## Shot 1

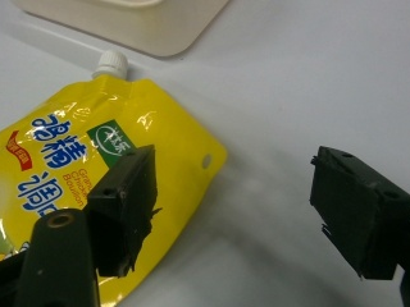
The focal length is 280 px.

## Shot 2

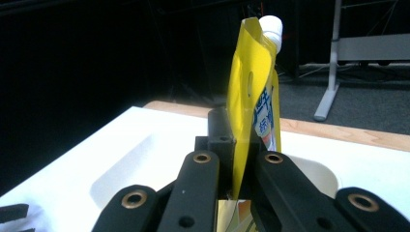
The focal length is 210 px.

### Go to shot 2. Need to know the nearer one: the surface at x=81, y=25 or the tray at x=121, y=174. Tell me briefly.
Looks like the tray at x=121, y=174.

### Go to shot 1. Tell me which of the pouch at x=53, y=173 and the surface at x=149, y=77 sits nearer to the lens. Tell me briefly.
The pouch at x=53, y=173 is closer to the camera.

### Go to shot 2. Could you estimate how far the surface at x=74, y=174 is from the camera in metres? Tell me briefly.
The depth is 0.411 meters.

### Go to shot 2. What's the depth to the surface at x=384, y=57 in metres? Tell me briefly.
1.301 meters from the camera.

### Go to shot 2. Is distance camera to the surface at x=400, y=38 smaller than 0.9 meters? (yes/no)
no

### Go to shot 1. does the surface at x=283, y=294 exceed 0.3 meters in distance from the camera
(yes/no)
no

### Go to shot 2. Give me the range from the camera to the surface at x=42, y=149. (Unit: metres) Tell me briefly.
Its depth is about 0.887 meters.

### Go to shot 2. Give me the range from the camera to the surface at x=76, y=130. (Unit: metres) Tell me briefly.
The camera is 0.995 meters from the surface at x=76, y=130.

